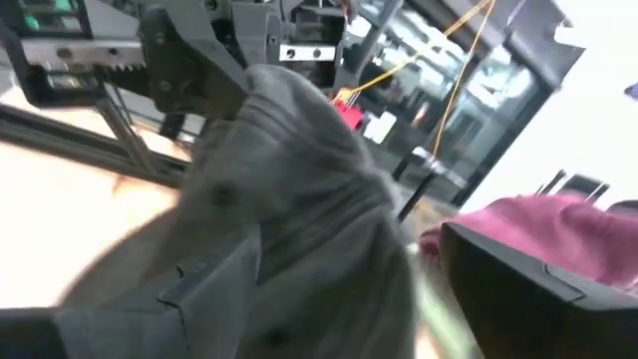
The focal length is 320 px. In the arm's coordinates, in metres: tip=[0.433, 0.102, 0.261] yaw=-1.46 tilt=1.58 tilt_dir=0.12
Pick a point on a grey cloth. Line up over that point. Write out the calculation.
Grey cloth: at (298, 219)
Going straight down, the gripper lands at: (333, 275)
Offset right in the picture ≈ -0.019 m
Offset up in the picture ≈ 0.013 m
Picture right, in the arm's axes = (cos(yaw), sin(yaw)) = (cos(-1.46), sin(-1.46)) = (0.111, -0.994)
Picture up, in the arm's axes = (-sin(yaw), cos(yaw)) = (0.994, 0.111)
Move = offset right · picture right + offset up · picture up = -0.019 · (0.111, -0.994) + 0.013 · (0.994, 0.111) = (0.011, 0.020) m
New position = tip + move = (0.433, 0.102) + (0.011, 0.020) = (0.444, 0.122) m
Distance to move = √(0.011² + 0.020²) = 0.023 m
Lined up to begin with (within 0.02 m)? 0.023 ≥ 0.02, so no
